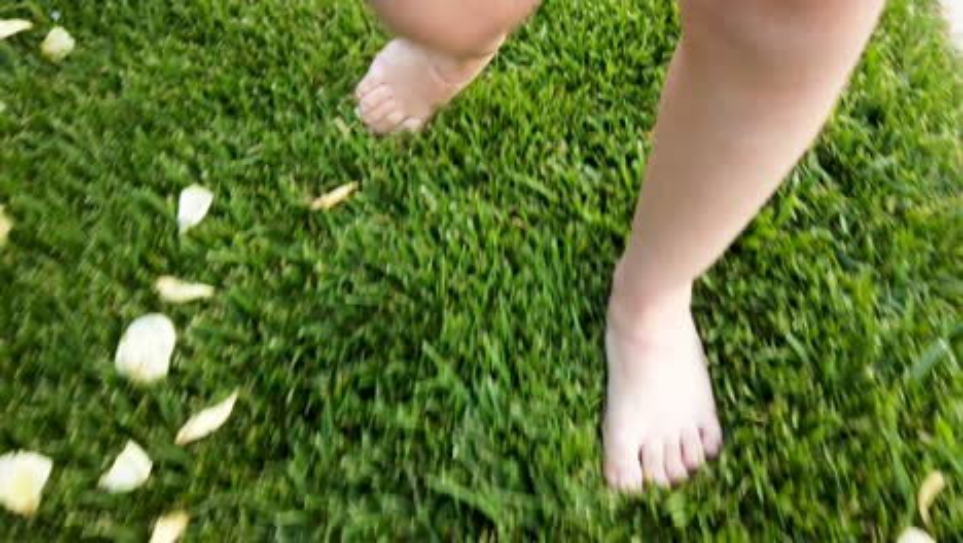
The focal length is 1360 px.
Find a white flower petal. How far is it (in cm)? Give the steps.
Position in the image: (147, 348)
Opposite edges: (130, 379), (163, 315)
Size in pixels = √((163 − 130)² + (379 − 315)²) = 72 px
Physical size ≈ 3.8 cm
Distance = focal length × physical size / size in pixels = 1360 × 3.8 / 72 = 71.8 cm
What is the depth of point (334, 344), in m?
0.730
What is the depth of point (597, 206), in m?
0.804
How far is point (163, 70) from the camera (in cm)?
85.5
